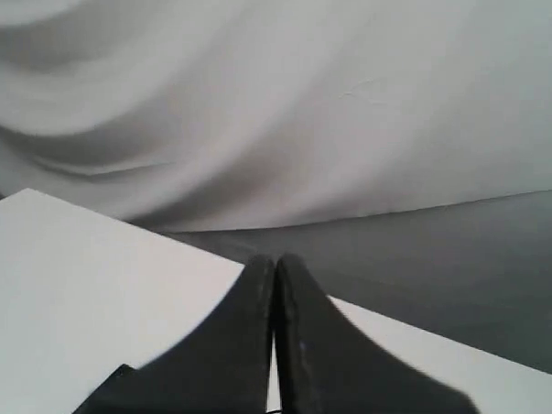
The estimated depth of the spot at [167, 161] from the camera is 100.2 centimetres.
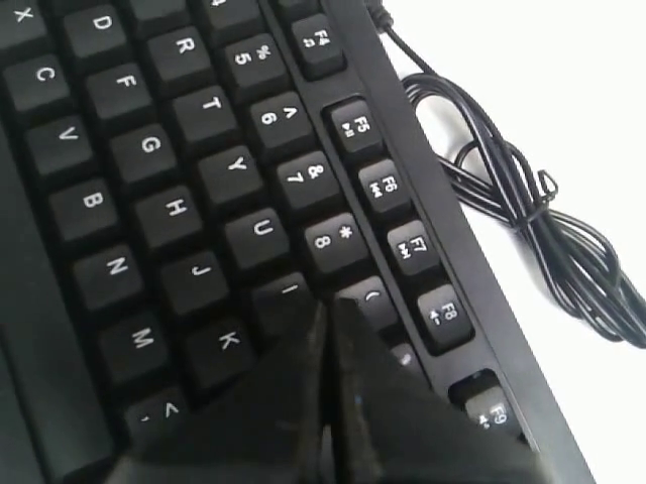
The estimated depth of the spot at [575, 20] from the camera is 18.7 centimetres.
